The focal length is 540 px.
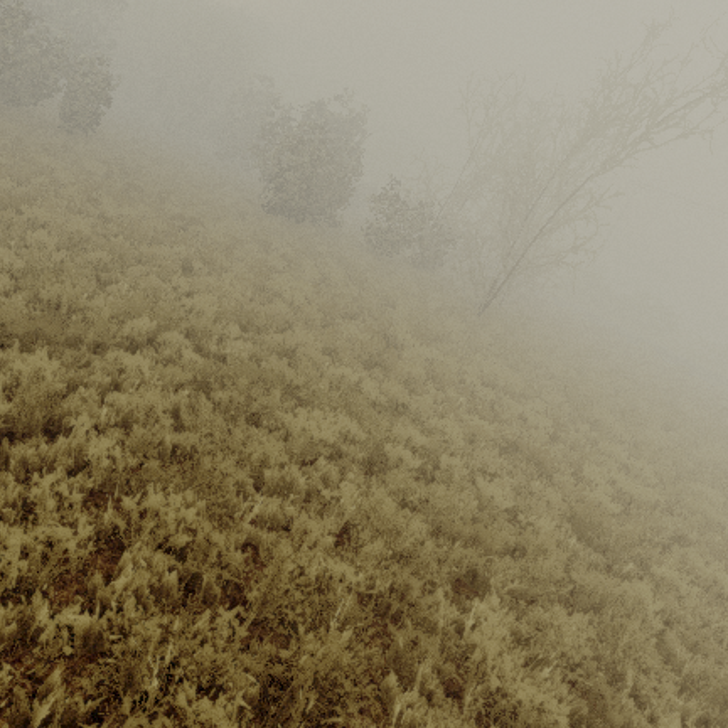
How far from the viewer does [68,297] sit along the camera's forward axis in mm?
7515

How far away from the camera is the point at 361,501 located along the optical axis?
6555 millimetres

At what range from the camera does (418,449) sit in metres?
8.61

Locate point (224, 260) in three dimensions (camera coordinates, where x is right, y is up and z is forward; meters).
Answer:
(-3.62, 2.71, 13.44)

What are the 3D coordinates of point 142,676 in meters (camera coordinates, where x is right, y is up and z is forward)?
(-1.51, -2.08, 3.74)

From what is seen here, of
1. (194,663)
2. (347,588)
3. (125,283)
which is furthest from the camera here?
(125,283)

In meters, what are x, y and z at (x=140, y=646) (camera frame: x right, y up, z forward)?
(-1.49, -1.85, 3.65)

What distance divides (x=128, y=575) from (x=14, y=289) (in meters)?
6.04

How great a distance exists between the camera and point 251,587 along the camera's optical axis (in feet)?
15.6

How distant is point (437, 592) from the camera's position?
5903mm

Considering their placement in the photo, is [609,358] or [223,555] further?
[609,358]

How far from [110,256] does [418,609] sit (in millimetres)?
8264

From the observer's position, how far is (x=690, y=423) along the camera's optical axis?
59.7 ft

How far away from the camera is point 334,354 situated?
419 inches

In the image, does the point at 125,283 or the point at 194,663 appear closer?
the point at 194,663

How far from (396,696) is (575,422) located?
10.6m

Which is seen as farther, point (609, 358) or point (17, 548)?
point (609, 358)

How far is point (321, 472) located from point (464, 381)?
7.28 metres

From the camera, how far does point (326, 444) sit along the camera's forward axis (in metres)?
7.61

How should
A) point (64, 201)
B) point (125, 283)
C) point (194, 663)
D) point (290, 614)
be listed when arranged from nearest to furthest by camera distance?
point (194, 663)
point (290, 614)
point (125, 283)
point (64, 201)

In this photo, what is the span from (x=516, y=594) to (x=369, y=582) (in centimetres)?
210
